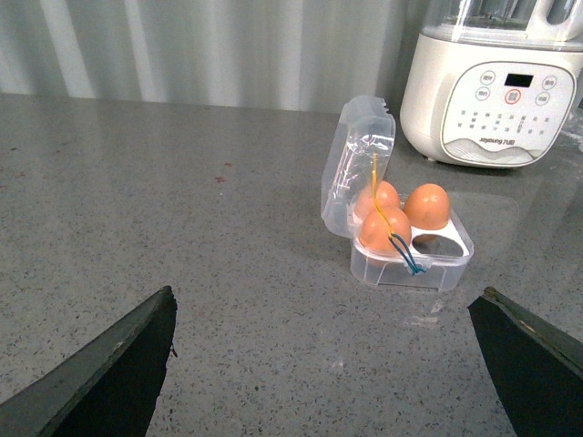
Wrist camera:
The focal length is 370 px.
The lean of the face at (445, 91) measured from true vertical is 6°.
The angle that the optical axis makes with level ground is 31°.
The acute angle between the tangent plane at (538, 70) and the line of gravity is 4°.
